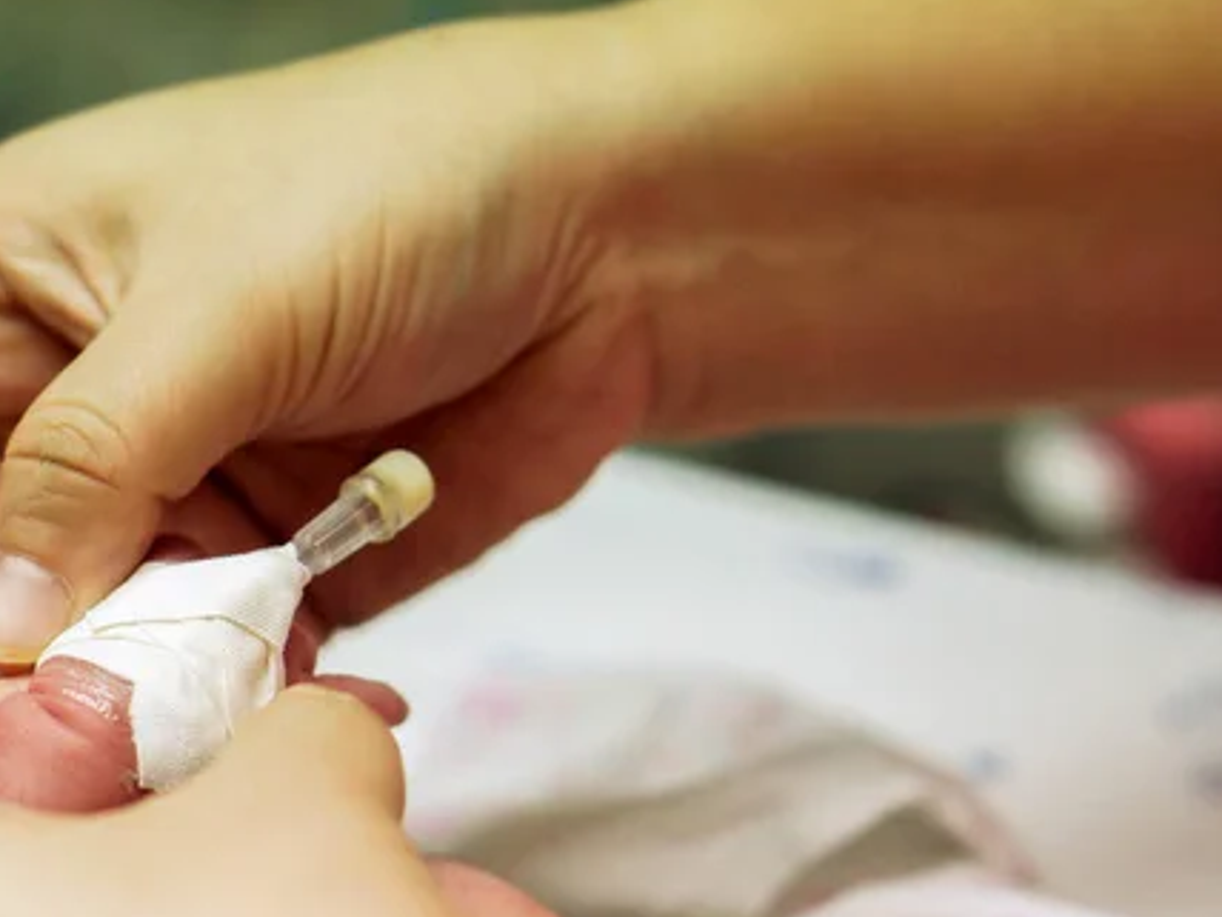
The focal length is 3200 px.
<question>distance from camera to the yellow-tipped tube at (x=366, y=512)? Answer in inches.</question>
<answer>17.4 inches</answer>
